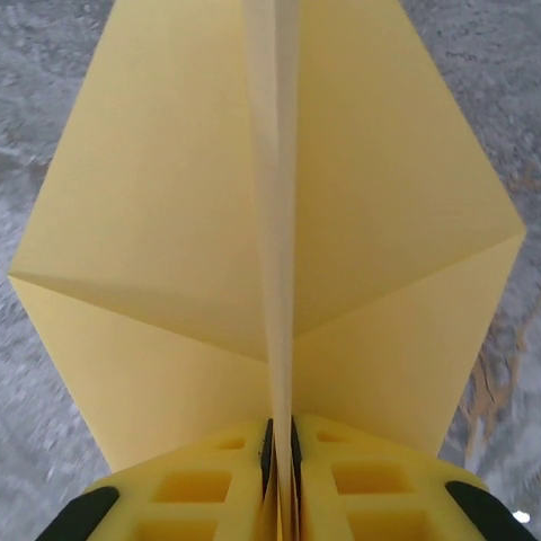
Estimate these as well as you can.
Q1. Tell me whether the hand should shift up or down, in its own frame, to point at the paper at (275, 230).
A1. up

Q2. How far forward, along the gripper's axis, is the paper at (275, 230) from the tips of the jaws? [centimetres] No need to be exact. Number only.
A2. 2

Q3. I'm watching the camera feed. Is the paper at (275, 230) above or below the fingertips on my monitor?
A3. above

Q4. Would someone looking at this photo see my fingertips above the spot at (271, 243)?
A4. no

